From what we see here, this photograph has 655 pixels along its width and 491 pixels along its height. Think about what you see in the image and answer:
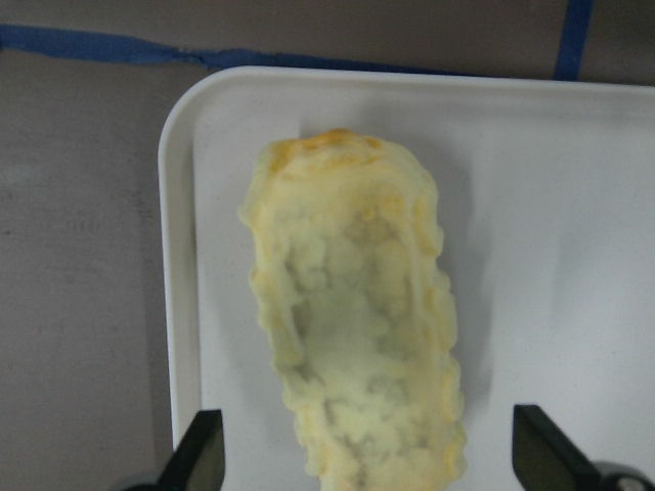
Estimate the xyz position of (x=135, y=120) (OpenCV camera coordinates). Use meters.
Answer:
(-0.073, -0.047, 0.179)

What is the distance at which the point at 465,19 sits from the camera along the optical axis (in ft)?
0.58

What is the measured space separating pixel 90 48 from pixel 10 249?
8.5cm

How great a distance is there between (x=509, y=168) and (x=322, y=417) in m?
0.12

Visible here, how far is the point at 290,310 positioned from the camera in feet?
0.52

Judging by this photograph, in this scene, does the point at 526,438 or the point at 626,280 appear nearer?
the point at 526,438

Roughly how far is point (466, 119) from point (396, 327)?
0.09 metres

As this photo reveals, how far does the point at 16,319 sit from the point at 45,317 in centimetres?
1.2

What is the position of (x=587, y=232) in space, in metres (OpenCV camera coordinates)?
(0.109, -0.005, 0.201)

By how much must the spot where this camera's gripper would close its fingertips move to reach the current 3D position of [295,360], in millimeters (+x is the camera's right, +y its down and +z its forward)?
(-24, -18, 4)

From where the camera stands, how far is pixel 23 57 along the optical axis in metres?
0.17

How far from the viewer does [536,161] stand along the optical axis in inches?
7.54

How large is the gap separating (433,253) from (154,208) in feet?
0.36

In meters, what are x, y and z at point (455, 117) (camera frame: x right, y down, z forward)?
(0.049, -0.050, 0.184)

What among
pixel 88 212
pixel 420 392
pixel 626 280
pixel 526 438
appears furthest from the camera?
pixel 626 280

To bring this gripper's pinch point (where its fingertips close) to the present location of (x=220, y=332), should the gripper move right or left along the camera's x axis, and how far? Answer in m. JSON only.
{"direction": "left", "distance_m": 0.058}

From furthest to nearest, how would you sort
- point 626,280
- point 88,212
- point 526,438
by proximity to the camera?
point 626,280 > point 88,212 > point 526,438

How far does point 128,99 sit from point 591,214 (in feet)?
0.62

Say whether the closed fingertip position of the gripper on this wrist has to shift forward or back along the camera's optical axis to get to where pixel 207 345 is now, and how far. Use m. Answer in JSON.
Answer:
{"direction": "forward", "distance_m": 0.043}

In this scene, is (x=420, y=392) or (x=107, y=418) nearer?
(x=420, y=392)

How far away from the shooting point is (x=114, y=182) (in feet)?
0.61

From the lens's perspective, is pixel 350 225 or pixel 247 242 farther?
pixel 247 242

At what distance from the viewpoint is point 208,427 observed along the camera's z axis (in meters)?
0.13

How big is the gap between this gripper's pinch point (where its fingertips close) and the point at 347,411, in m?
0.009

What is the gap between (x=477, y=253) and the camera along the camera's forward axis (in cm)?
20.0

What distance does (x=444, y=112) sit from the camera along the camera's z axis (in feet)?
0.60

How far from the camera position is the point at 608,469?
0.23m
